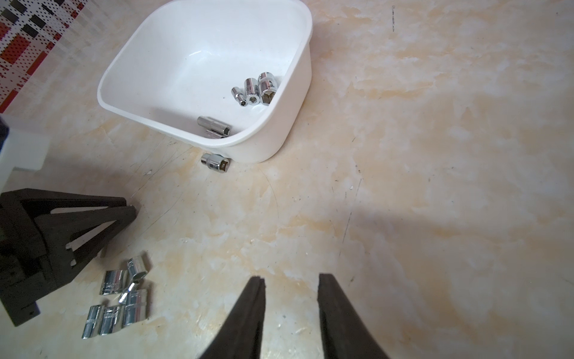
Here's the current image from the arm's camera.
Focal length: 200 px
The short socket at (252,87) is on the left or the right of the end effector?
Left.

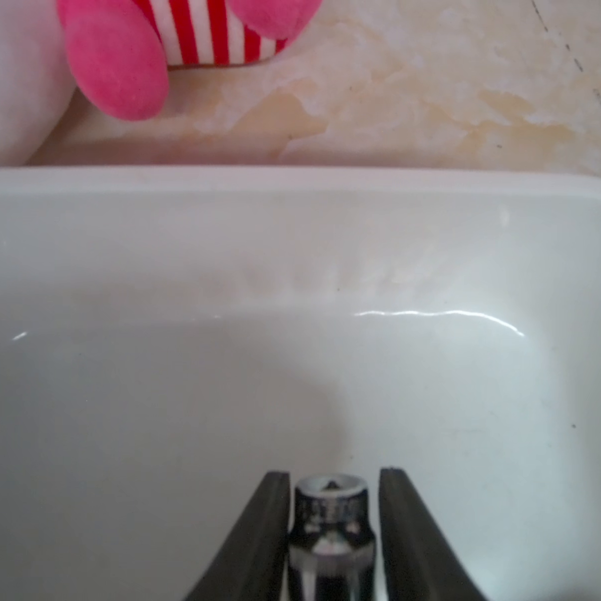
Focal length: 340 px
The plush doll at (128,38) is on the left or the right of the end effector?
Left.

